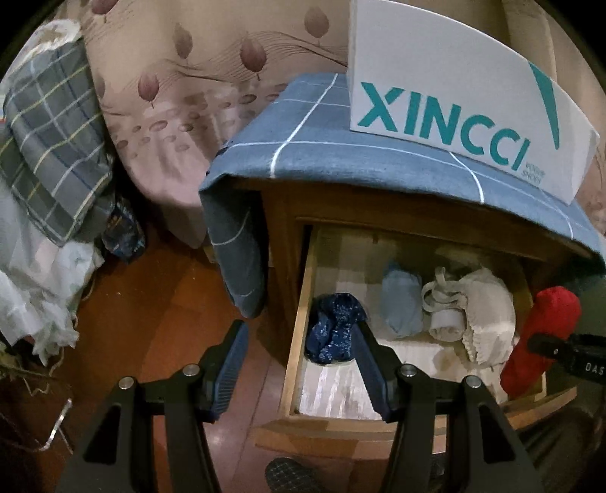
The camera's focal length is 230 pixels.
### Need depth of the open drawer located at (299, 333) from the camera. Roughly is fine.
23 centimeters

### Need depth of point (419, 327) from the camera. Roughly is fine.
26 centimeters

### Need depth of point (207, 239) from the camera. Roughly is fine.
57 centimeters

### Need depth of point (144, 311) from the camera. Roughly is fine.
59 centimeters

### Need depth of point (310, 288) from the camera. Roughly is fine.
26 centimeters

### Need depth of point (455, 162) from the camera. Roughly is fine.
13 centimeters

